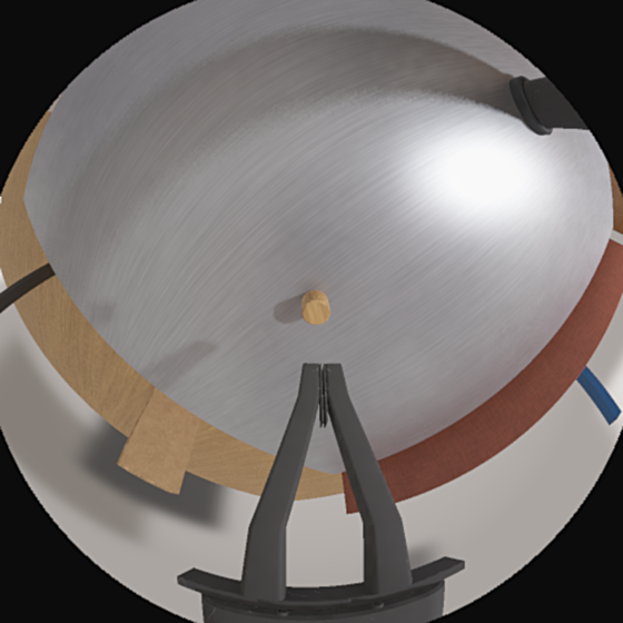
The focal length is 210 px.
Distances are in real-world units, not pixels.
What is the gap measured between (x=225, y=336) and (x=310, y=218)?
143 mm

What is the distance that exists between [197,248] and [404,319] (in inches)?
8.30

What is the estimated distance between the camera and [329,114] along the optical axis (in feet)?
0.350

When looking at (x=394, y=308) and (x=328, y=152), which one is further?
(x=394, y=308)

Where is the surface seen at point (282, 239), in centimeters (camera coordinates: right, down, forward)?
(-2.4, -5.8, 15.8)

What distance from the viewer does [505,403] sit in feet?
1.026

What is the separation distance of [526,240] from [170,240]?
409mm

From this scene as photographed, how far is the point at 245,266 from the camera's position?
0.167 m

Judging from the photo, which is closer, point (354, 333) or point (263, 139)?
point (263, 139)

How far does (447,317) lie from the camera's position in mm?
201

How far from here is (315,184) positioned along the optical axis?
0.449 ft

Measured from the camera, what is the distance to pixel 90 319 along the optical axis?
18.4cm

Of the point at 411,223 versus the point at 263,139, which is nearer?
the point at 263,139

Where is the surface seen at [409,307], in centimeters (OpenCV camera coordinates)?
(10.0, -0.4, 19.3)

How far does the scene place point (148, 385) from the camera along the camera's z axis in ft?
4.454

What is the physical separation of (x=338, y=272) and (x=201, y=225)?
12.5 cm

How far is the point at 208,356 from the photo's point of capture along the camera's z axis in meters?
0.215
